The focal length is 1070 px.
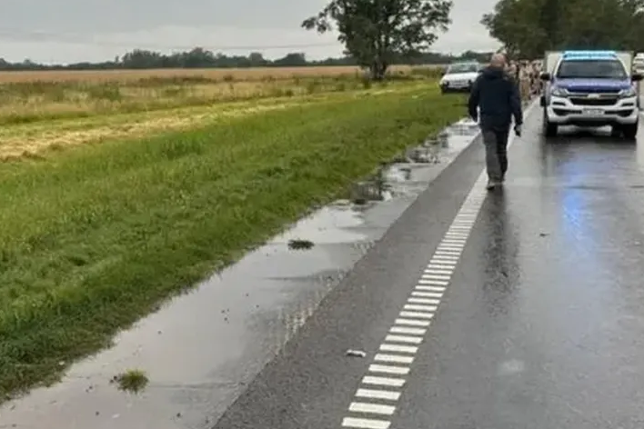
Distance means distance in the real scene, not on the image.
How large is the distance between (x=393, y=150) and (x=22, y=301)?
14065mm

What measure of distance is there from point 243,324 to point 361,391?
1.66m

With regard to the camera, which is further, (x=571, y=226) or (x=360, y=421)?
(x=571, y=226)

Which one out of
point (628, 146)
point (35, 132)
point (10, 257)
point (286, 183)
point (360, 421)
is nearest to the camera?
point (360, 421)

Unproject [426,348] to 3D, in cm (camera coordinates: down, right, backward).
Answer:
(80, 62, -644)

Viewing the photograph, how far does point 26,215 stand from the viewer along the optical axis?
11.4m

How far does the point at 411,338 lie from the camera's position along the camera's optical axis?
6.67 metres

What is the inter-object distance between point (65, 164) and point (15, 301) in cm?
1127

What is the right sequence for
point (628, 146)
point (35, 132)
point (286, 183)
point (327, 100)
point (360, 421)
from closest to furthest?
point (360, 421) < point (286, 183) < point (628, 146) < point (35, 132) < point (327, 100)

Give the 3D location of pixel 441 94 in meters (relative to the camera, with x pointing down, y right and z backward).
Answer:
(-5.52, 5.49, -49.40)

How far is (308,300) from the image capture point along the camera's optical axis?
7777 millimetres

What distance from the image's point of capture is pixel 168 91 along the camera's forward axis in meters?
60.7

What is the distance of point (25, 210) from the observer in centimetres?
1197

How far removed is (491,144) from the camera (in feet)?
47.6

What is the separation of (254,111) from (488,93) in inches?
960

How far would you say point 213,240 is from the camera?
10.0 m

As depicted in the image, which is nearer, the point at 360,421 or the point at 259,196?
the point at 360,421

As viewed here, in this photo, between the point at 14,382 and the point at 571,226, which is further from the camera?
the point at 571,226

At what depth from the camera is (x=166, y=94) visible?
56.7m

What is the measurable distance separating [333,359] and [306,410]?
937 mm

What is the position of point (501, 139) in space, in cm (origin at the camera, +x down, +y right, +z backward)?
(-101, 241, -1449)

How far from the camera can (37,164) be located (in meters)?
19.5

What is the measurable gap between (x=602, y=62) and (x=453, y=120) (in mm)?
7148
